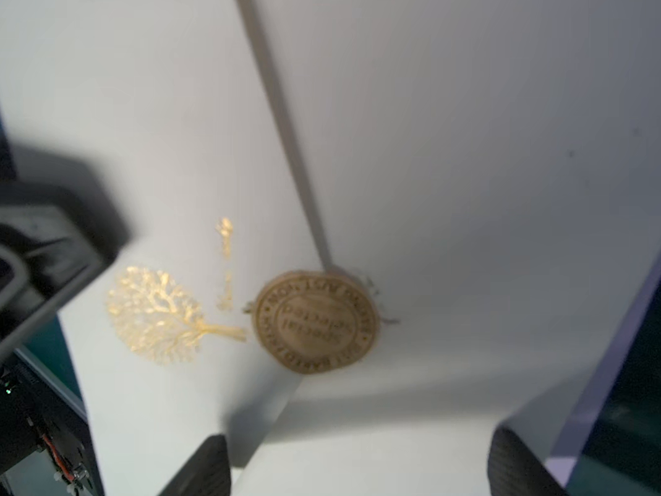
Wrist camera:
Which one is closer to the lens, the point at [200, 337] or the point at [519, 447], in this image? The point at [519, 447] is closest.
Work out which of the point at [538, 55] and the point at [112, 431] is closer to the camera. The point at [538, 55].
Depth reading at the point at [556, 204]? The depth is 2.9 inches.
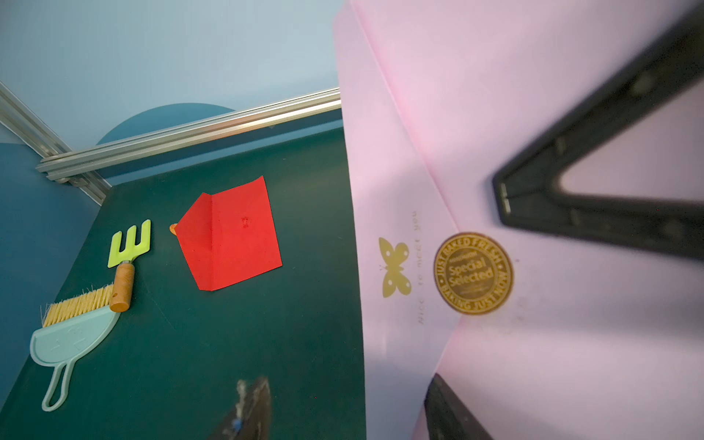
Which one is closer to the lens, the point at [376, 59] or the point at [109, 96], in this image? The point at [376, 59] is closest.
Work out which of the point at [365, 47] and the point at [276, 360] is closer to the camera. The point at [365, 47].
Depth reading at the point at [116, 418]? The depth is 11.4 inches.
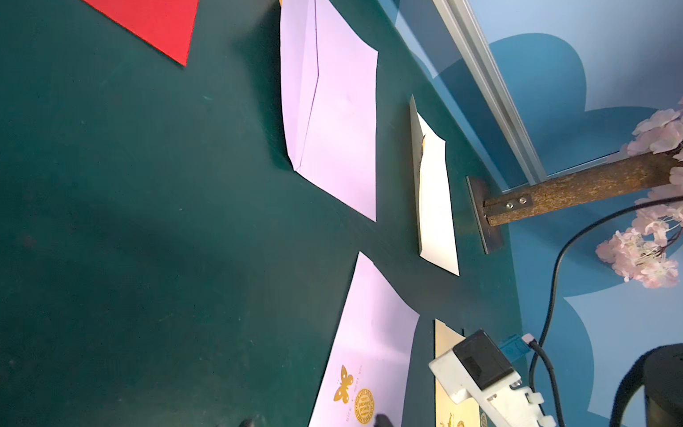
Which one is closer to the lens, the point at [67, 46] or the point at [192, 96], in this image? The point at [67, 46] is closest.
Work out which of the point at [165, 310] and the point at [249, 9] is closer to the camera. The point at [165, 310].
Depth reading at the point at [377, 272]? The depth is 11.2 inches.
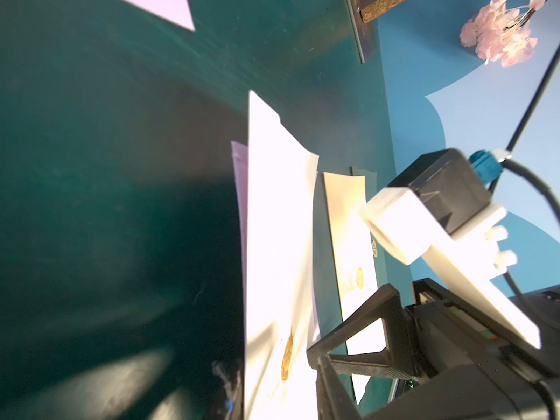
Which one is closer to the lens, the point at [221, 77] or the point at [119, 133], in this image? The point at [119, 133] is closest.
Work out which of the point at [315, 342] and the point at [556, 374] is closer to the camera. The point at [556, 374].
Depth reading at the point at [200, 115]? The depth is 4.6 inches.
